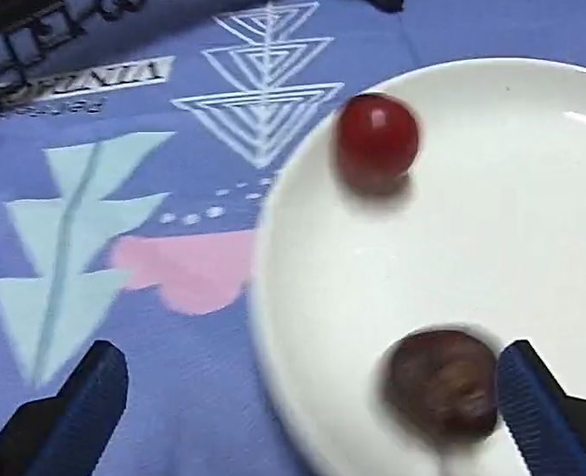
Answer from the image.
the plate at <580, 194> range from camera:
9.2 inches
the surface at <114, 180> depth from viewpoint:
11.2 inches
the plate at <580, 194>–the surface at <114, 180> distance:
9.7 inches
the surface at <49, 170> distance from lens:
11.8 inches
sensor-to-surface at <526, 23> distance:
13.7 inches
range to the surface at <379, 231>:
9.0 inches
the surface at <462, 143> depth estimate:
10.1 inches
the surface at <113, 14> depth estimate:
13.6 inches
